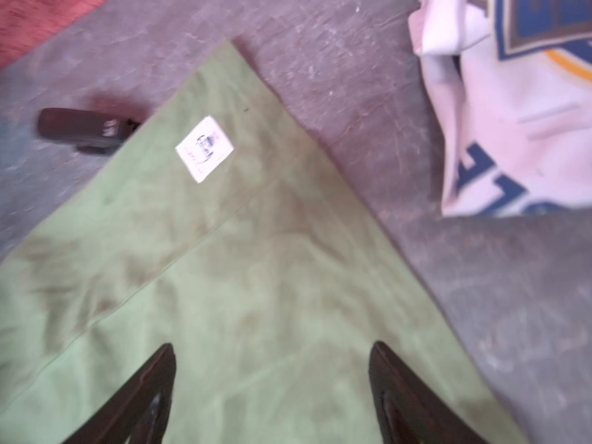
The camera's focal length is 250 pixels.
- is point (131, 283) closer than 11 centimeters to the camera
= Nope
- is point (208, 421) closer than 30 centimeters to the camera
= Yep
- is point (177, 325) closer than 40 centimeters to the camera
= Yep
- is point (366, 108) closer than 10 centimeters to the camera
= Nope
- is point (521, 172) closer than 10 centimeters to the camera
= Nope
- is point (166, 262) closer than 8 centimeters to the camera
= Nope
